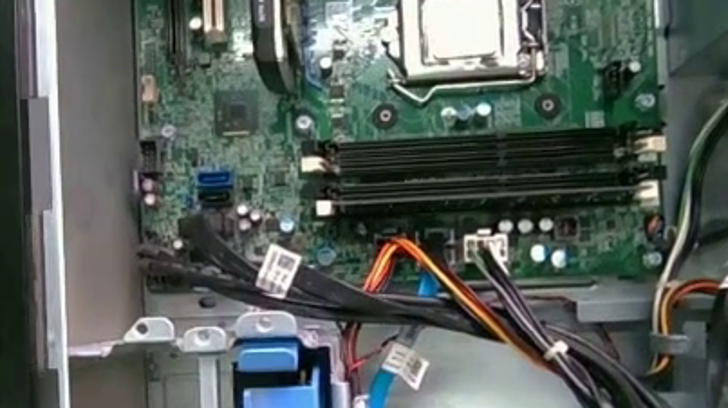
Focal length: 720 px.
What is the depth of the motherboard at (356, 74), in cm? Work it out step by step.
Actual span ≈ 24.5 cm
Endpoints: (140, 74), (658, 74)
Apparent span = 658 − 140 = 518 px
Depth = focal length × actual span / apparent span = 720 × 24.5 / 518 = 34.1 cm
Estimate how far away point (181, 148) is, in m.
0.350
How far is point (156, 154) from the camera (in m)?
0.343
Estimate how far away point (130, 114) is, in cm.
34.8
